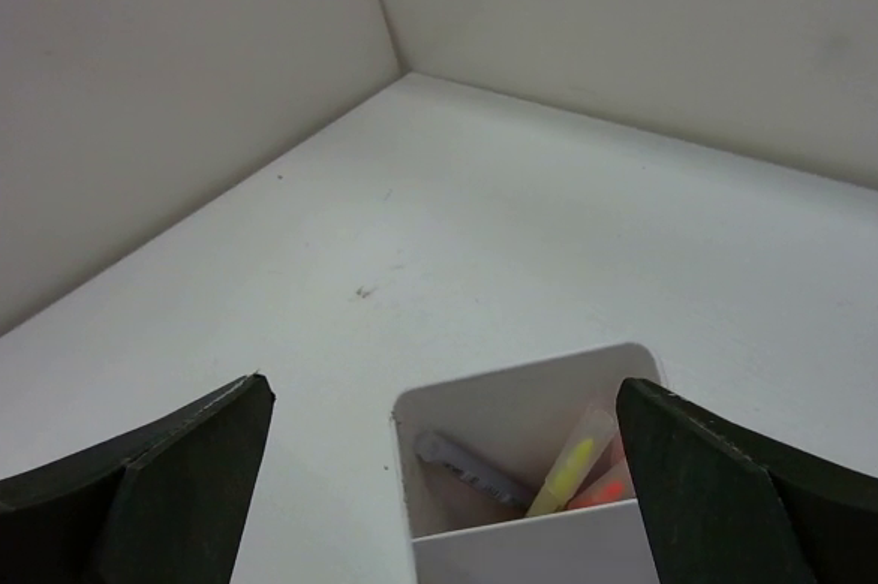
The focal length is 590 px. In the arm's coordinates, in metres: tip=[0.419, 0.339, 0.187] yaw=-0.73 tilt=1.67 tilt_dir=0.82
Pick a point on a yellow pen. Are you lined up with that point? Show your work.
Yellow pen: pixel (597, 429)
Spot straight below the gripper: (502, 548)
Error right in the picture ≈ 0.040 m
Error up in the picture ≈ 0.036 m
Picture right, in the arm's axes = (cos(yaw), sin(yaw)) = (cos(-0.73), sin(-0.73)) = (0.745, -0.667)
Picture up, in the arm's axes = (-sin(yaw), cos(yaw)) = (0.667, 0.745)
Move = error right × picture right + error up × picture up = 0.040 × (0.745, -0.667) + 0.036 × (0.667, 0.745) = (0.054, 0.000) m
New position = tip + move = (0.419, 0.339) + (0.054, 0.000) = (0.473, 0.339) m
Distance to move = √(0.054² + 0.000²) = 0.054 m
Lined up (within 0.02 m)? 0.054 ≥ 0.02, so no
